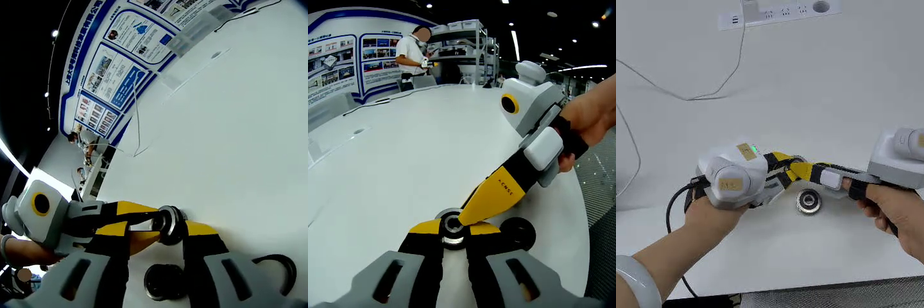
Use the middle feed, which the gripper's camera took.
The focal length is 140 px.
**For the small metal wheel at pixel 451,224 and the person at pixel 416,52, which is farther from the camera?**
person

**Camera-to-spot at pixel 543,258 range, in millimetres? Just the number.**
95

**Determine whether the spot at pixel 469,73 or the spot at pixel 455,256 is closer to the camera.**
spot at pixel 455,256

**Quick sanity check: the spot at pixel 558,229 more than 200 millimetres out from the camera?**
No

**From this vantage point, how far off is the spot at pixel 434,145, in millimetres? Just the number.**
277

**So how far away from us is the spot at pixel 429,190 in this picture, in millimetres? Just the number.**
177

